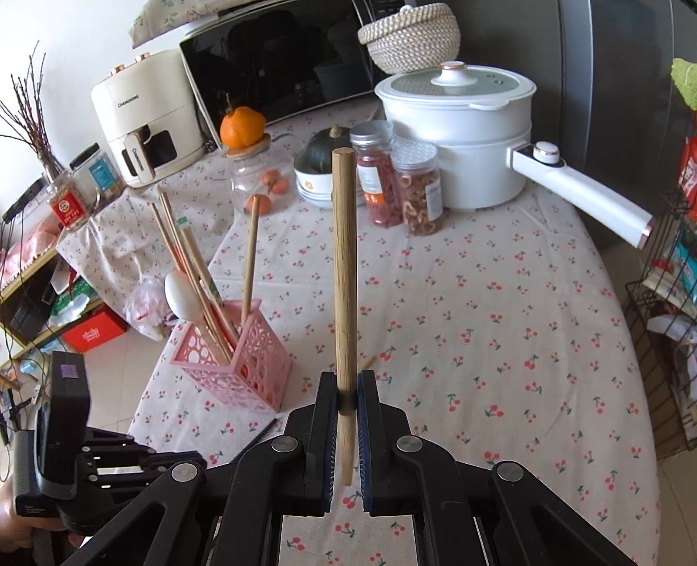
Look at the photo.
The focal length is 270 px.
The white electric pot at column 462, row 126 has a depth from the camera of 33cm.
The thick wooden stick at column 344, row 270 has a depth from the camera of 10cm.
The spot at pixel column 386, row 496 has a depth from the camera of 7cm.
